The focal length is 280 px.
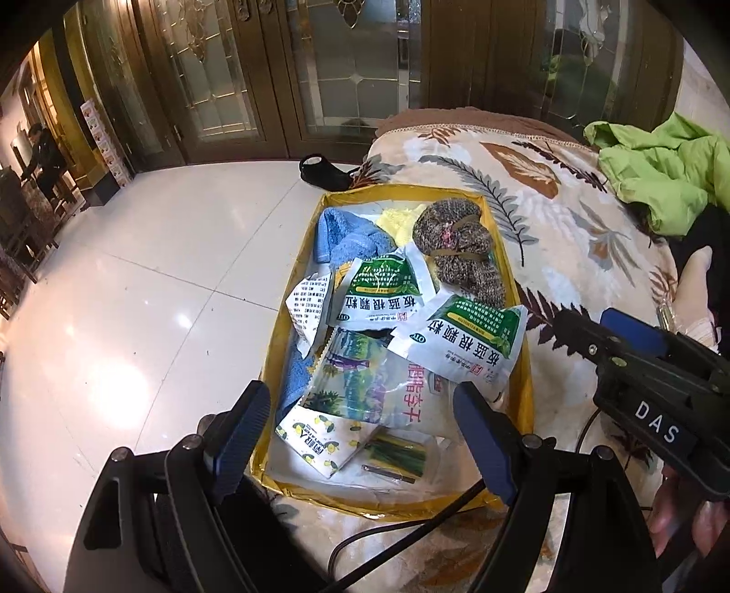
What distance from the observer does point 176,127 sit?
118.8cm

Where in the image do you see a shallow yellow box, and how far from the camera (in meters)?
[524,402], 0.163 meters

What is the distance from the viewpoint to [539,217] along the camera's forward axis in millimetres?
315

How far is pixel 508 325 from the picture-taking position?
16.0cm

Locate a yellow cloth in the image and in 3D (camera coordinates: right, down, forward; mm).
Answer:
[399,219], at (35, -85, 256)

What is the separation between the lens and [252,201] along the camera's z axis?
107.1cm

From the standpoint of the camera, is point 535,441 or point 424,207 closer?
point 535,441

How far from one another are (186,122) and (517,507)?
192.3 centimetres

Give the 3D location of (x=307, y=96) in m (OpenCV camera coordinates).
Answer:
(-0.237, -0.910, 0.937)

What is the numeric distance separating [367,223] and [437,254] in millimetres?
115

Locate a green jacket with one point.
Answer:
(661, 173)

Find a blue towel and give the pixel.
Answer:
(346,232)

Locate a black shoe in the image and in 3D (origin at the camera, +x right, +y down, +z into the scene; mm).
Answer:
(324, 171), at (-148, -530, 987)

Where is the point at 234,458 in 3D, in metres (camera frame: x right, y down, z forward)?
(-0.040, 0.047, 0.072)

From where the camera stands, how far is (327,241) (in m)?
0.281

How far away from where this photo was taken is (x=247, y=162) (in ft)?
4.262

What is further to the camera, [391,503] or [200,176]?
[200,176]

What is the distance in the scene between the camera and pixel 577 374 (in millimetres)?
210

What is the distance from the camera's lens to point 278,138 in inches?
45.59

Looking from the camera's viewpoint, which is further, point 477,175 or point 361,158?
point 361,158

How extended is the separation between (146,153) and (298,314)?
2.328 m

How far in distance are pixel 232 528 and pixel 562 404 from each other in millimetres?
309
